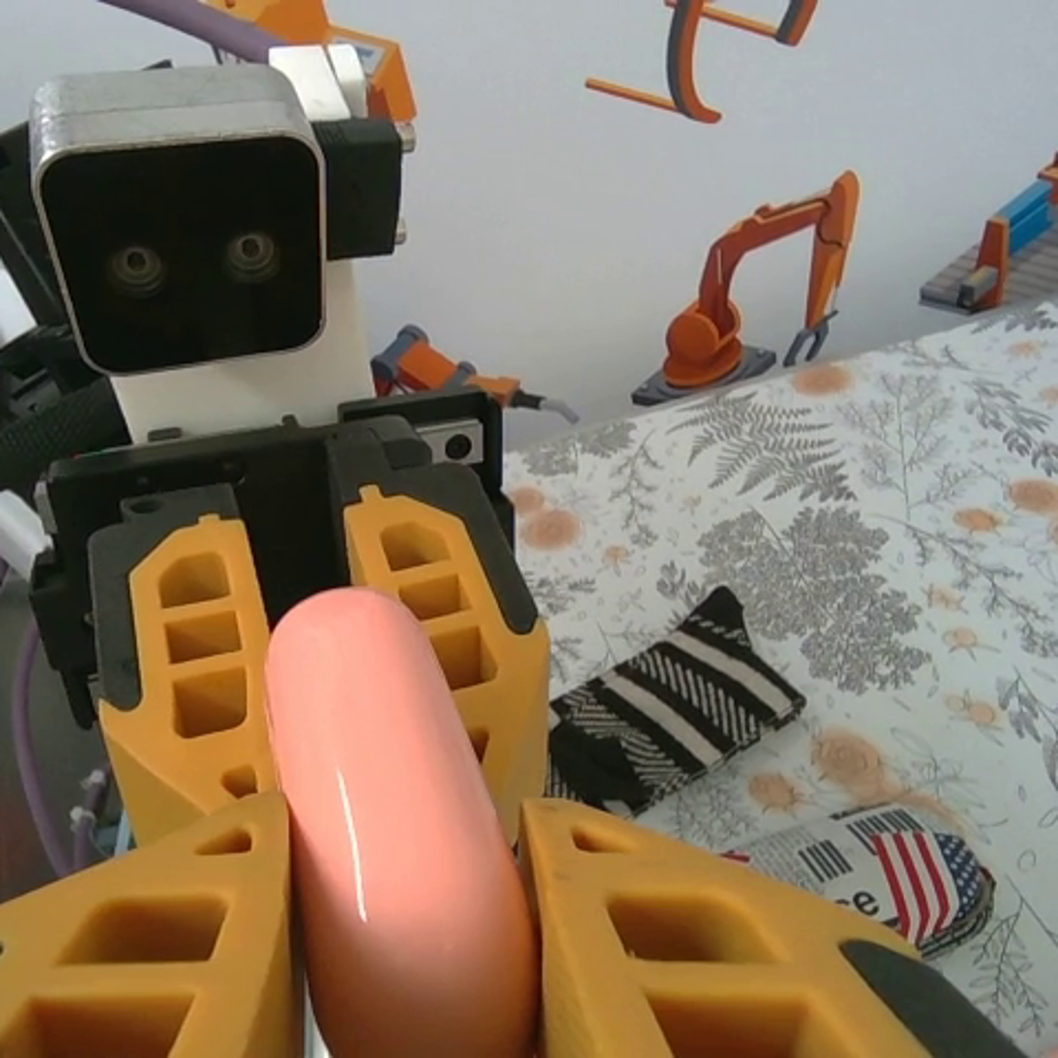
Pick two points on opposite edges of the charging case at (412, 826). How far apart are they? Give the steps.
Actual span ≈ 2.0 cm
Edge pixels: (294, 845), (496, 813)
Apparent span = √((496 − 294)² + (845 − 813)²) = 205 px
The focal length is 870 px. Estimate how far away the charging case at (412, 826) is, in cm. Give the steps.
Depth = focal length × actual span ÷ apparent span = 870 × 2.0 ÷ 205 = 8.5 cm
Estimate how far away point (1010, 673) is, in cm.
42.4
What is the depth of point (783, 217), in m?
0.666
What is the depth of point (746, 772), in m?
0.424
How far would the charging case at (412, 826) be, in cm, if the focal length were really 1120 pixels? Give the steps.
Depth = focal length × actual span ÷ apparent span = 1120 × 2.0 ÷ 205 = 10.9 cm
